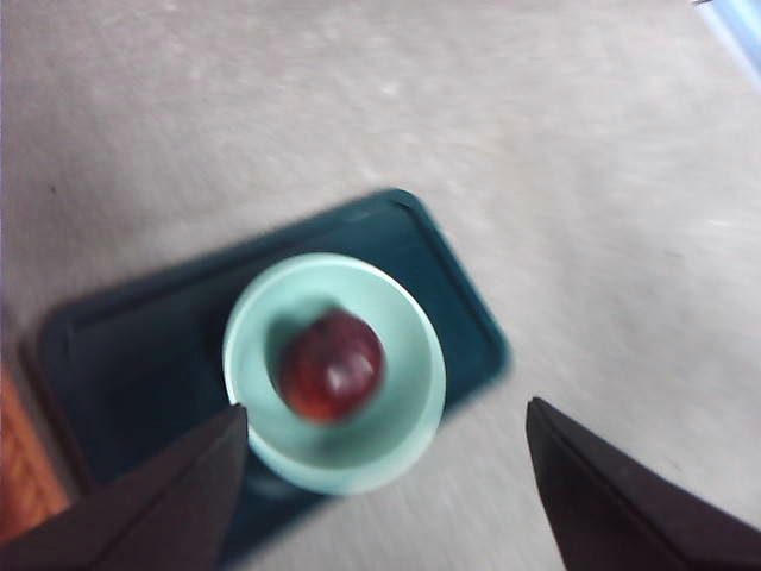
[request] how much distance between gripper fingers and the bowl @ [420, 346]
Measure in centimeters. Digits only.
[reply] 20.4
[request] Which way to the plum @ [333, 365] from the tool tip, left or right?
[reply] left
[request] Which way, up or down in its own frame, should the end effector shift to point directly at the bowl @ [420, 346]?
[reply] down
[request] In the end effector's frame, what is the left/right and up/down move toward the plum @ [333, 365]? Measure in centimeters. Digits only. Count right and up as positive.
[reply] [-3.1, -7.2]
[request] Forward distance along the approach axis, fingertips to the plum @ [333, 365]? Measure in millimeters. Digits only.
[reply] 154
